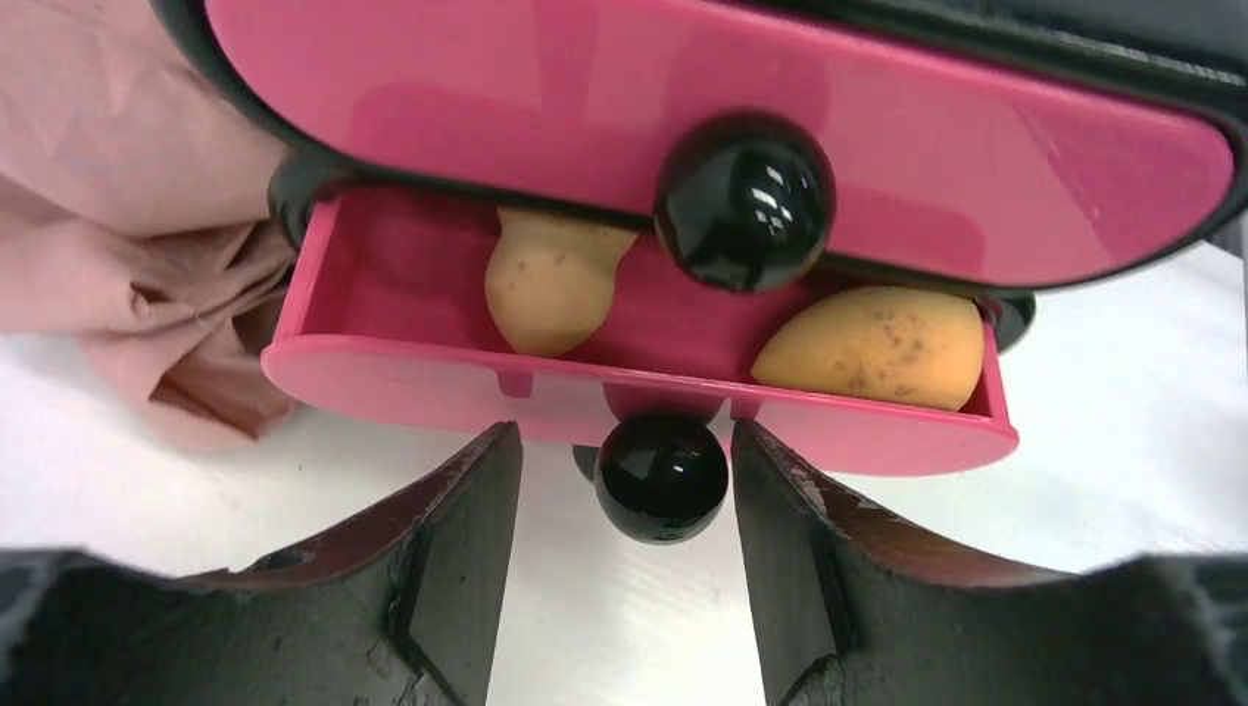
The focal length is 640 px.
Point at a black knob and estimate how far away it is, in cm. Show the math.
Position in the image: (661, 469)
Opposite edges: (595, 479), (727, 479)
Span in pixels = 727 - 595 = 132 px
Physical span ≈ 2.9 cm
Depth = focal length × physical span / span in pixels = 640 × 2.9 / 132 = 14.1 cm
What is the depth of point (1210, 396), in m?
0.311
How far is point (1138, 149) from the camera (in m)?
0.103
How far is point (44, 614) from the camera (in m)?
0.032
